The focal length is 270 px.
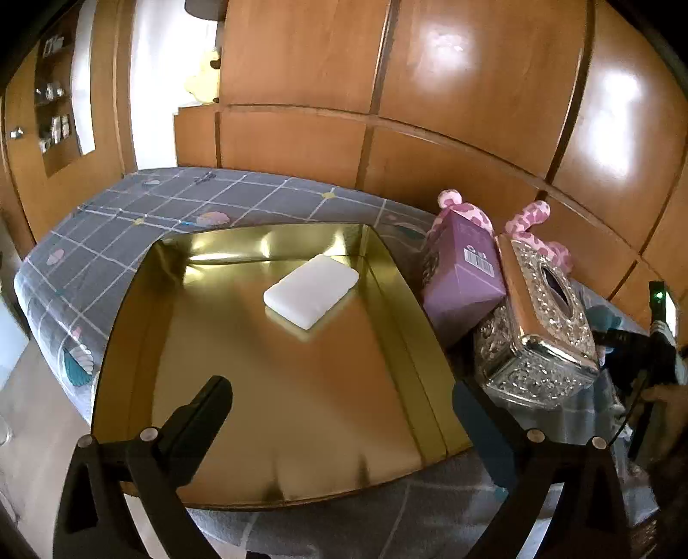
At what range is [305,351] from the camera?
24.4 cm

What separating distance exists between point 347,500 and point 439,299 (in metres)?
0.185

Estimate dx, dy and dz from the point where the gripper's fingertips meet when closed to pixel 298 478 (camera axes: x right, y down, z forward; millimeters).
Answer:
(-33, 100, 34)

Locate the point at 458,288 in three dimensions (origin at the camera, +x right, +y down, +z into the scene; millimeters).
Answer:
(100, -10, 210)

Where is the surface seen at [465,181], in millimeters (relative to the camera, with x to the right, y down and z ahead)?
(252, -241, 456)

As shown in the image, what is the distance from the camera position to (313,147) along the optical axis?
0.506 meters

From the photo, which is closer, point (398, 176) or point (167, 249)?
point (167, 249)

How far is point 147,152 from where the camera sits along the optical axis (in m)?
1.174

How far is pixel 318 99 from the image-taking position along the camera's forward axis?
0.426 m

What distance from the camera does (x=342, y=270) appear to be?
1.011 feet

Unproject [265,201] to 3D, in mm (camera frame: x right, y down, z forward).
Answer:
(-140, -181, 445)

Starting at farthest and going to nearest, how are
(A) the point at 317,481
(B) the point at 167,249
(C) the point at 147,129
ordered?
(C) the point at 147,129, (B) the point at 167,249, (A) the point at 317,481

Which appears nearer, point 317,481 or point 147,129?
point 317,481

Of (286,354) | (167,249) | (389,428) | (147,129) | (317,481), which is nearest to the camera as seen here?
(317,481)

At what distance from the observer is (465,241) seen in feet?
0.757

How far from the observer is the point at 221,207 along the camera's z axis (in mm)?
418

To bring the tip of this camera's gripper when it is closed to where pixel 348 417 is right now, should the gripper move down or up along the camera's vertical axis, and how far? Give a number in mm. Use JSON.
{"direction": "down", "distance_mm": 63}

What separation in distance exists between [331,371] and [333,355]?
0.017m

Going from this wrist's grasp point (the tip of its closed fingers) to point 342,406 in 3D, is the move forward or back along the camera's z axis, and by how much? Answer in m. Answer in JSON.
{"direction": "forward", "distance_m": 0.081}

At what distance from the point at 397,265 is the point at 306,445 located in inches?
7.53

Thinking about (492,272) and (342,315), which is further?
(342,315)

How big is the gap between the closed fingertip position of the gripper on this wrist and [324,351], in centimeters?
11.8

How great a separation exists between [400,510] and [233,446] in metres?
0.141

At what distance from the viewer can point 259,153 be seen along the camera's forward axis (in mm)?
546

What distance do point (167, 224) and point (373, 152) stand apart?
418mm

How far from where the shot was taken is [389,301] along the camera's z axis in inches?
11.19

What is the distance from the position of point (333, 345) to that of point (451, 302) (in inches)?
4.64
